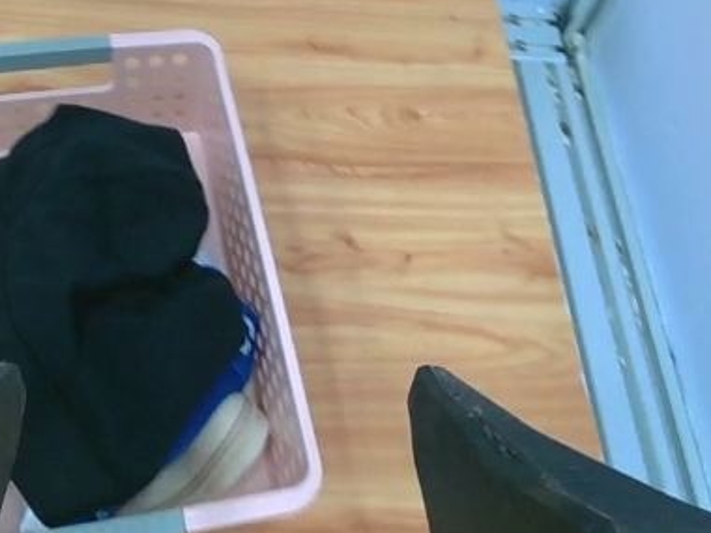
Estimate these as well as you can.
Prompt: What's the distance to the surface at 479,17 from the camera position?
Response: The surface at 479,17 sits about 66.5 centimeters away.

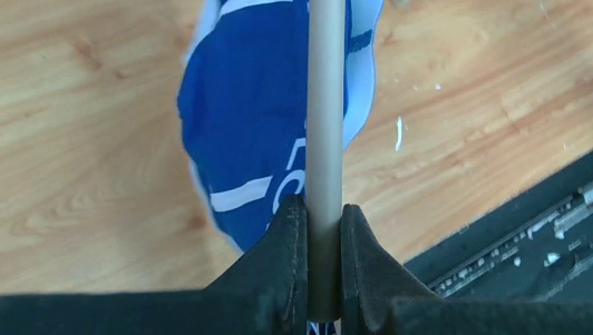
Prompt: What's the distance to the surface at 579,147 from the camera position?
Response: The surface at 579,147 sits about 51.8 centimeters away.

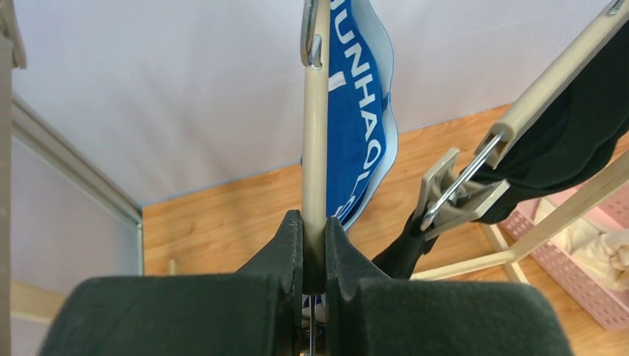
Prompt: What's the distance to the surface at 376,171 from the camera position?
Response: The surface at 376,171 sits about 16.2 centimeters away.

